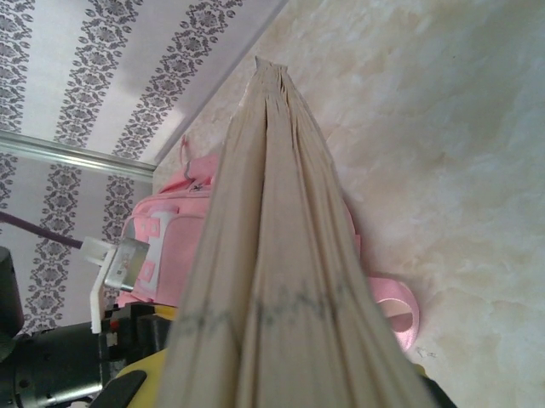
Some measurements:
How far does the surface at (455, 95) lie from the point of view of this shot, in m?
0.269 m

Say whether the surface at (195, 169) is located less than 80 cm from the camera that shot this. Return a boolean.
true

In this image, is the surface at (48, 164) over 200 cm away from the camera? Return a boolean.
false

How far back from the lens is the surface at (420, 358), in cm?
25.9 cm

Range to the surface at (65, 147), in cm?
83.4 cm

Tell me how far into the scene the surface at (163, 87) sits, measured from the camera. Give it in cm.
69.2 cm

